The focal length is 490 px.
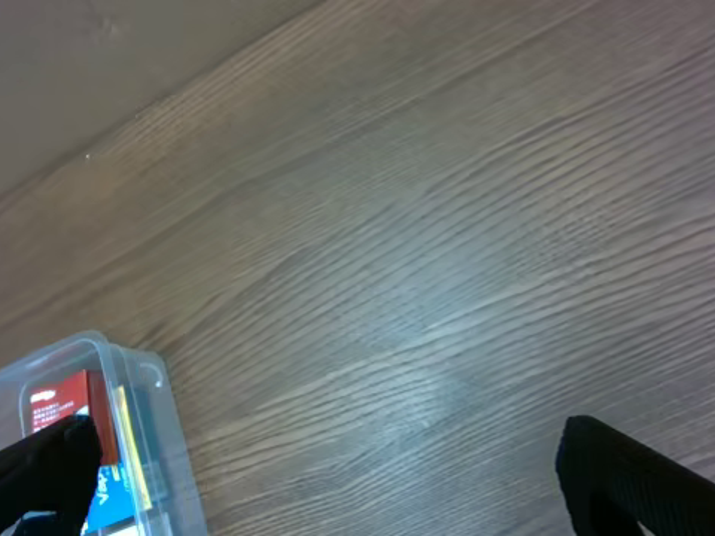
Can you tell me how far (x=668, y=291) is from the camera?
0.395 meters

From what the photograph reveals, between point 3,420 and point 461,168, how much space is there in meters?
0.476

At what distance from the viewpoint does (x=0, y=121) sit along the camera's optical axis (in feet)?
1.643

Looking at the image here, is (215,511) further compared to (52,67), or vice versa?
(52,67)

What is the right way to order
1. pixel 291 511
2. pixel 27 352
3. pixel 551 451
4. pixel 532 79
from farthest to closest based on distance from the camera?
pixel 27 352, pixel 532 79, pixel 291 511, pixel 551 451

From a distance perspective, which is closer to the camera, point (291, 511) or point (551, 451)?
point (551, 451)

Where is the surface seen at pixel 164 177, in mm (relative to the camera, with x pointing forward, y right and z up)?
(529, -218, 102)

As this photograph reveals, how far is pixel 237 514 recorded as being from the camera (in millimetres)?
430

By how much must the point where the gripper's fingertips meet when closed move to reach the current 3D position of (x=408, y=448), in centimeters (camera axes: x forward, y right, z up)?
(31.6, 5.0, -11.8)

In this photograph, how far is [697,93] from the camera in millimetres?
423

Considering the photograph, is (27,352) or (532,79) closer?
(532,79)

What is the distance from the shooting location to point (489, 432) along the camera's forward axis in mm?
400

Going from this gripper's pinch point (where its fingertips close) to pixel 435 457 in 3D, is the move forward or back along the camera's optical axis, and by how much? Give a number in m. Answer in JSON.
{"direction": "forward", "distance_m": 0.310}

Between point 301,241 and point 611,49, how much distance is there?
1.086 feet

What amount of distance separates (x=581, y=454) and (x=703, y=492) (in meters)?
0.024

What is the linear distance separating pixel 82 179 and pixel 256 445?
379mm

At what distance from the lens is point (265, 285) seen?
47.2 cm

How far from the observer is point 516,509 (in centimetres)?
38.4

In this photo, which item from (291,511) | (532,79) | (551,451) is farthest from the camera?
(532,79)

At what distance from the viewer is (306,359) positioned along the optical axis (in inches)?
17.60

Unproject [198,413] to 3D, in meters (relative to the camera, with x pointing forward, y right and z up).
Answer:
(0.459, -0.154, -0.141)

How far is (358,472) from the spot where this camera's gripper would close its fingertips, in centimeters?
35.0

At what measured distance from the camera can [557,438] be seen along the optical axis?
38.9cm

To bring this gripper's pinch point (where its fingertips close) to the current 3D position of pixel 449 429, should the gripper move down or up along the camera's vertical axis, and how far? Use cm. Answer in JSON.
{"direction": "down", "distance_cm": 10.0}

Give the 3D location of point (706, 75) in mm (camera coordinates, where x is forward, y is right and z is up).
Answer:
(424, 292, 162)

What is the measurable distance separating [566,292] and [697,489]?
0.367 m

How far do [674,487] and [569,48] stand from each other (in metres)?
0.478
